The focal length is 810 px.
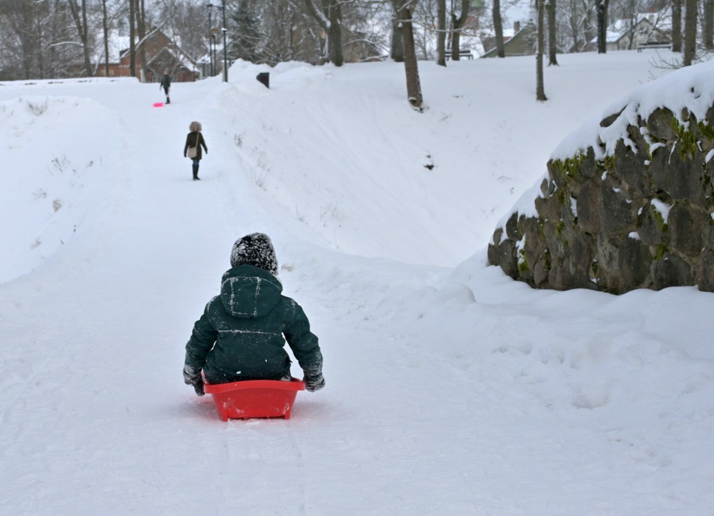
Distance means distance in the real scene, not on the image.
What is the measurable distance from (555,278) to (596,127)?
1.59 metres

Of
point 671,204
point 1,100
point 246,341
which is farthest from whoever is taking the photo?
point 1,100

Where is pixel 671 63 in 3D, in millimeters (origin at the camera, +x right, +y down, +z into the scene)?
(14383, -8895, 36875)

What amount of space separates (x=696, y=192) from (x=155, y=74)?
74881 mm

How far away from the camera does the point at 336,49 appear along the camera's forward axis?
39906 mm

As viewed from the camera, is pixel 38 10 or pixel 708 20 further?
pixel 38 10

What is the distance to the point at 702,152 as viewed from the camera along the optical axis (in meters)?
5.99

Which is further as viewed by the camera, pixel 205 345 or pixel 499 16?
pixel 499 16

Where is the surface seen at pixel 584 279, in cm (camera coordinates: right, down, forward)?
(219, 21, 777)

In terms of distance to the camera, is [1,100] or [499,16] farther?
[499,16]

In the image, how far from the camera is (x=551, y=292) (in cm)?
814

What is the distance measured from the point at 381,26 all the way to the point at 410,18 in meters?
26.8

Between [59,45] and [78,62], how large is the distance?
383cm

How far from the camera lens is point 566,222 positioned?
8031 mm

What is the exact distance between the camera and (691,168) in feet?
20.1

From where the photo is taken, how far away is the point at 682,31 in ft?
163

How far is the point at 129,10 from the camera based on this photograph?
4794cm

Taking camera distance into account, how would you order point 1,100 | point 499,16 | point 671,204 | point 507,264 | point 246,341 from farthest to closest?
point 499,16
point 1,100
point 507,264
point 671,204
point 246,341

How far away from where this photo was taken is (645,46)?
4797 centimetres

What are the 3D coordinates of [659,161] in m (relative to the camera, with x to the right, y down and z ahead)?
(2.42, -0.77, 6.47)

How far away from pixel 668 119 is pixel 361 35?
1936 inches

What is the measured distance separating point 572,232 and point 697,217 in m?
1.85

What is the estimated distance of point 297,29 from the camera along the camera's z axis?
58.0m
